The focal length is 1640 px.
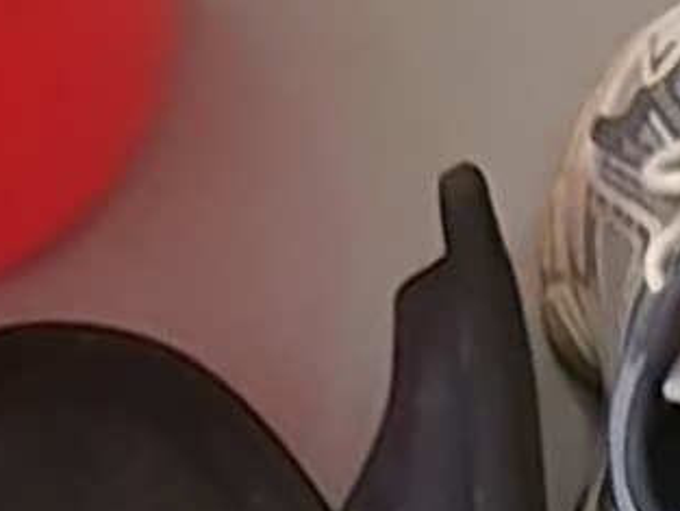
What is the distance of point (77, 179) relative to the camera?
59.1 centimetres

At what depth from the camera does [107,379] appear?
53.0 centimetres

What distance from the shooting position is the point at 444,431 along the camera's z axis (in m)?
0.50

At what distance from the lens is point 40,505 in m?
0.52

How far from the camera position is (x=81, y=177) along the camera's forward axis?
59.1 cm

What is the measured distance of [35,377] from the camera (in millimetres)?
527

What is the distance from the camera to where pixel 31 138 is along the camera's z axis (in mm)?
549

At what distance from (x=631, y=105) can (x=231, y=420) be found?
18.9cm

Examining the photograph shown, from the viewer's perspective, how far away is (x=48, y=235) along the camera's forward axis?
0.62 m

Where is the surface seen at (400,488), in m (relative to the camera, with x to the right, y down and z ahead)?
(0.019, 0.071, 0.503)

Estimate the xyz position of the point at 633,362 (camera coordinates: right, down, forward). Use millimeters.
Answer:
(92, 33, 509)

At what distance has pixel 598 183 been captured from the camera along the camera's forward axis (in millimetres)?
594

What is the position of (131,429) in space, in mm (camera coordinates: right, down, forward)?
(-64, 55, 526)
